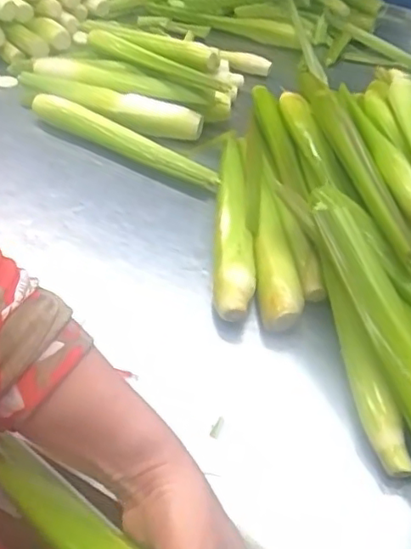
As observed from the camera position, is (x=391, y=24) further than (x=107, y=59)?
Yes

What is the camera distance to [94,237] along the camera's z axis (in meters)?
0.68

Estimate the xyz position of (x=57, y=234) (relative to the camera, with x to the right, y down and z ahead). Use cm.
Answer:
(-17.1, -4.6, 69.7)

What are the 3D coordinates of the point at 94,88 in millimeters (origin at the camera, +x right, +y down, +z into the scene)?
(-155, -259, 824)

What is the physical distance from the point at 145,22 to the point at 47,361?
0.86 meters

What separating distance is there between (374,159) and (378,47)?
0.47 m

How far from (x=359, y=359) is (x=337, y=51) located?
693 millimetres

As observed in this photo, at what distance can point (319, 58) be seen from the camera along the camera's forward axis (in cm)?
102.3

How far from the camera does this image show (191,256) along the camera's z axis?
66.3 cm

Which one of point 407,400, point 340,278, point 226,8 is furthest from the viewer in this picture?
point 226,8

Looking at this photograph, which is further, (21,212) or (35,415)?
(21,212)

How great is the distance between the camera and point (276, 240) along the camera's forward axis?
64.5 centimetres

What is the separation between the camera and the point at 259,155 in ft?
2.57

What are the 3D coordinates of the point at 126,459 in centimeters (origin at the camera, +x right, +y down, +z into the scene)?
(-4.5, 10.6, 35.6)

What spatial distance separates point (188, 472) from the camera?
0.36m

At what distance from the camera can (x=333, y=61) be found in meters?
1.03

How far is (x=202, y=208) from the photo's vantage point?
0.72 m

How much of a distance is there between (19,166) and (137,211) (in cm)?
17.6

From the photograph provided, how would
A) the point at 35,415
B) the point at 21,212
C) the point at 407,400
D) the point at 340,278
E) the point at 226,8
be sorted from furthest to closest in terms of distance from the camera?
the point at 226,8 > the point at 21,212 > the point at 340,278 > the point at 407,400 > the point at 35,415

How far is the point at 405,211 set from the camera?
23.28 inches

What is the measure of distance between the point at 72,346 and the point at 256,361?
0.27 m

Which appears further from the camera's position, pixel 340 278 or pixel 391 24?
pixel 391 24

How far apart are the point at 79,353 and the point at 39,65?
0.66 m
